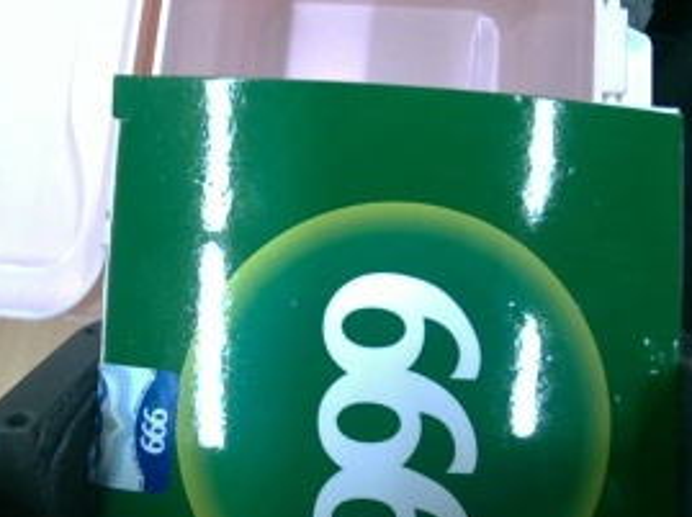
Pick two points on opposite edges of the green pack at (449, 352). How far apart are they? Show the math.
True size ≈ 7.6 cm
Opposite edges: (106, 346), (677, 357)
Size in the image = √((677 - 106)² + (357 - 346)²) = 571 px
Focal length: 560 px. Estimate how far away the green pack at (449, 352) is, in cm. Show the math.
Depth = focal length × true size / size in the image = 560 × 7.6 / 571 = 7.5 cm
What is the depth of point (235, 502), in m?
0.07
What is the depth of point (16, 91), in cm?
24.1
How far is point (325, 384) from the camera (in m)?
0.07
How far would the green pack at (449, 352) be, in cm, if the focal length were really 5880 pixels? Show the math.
Depth = focal length × true size / size in the image = 5880 × 7.6 / 571 = 78.3 cm
